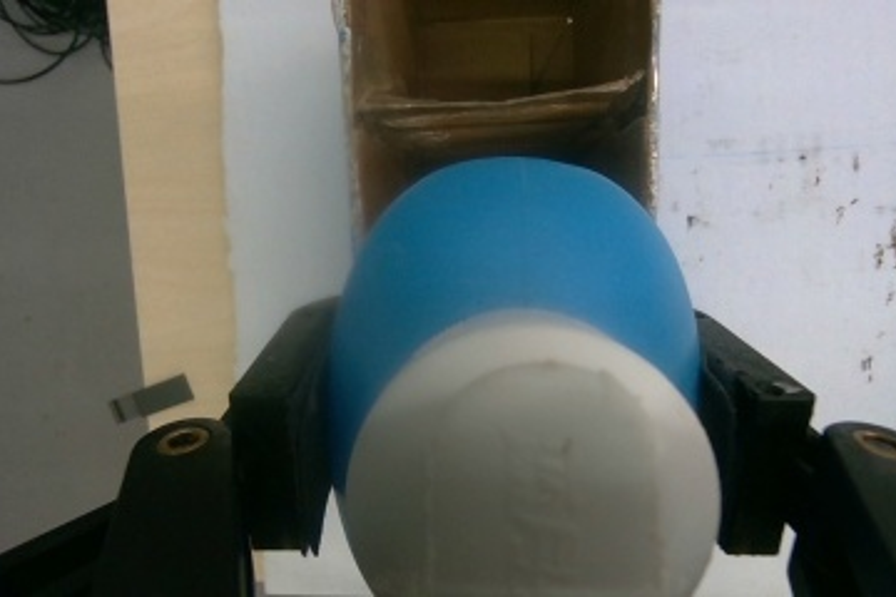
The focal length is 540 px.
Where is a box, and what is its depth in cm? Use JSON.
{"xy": [486, 78], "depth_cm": 33.7}
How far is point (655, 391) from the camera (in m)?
0.061
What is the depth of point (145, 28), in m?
0.378
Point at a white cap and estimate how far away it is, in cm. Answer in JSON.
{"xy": [533, 486], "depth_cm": 5.9}
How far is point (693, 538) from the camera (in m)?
0.060
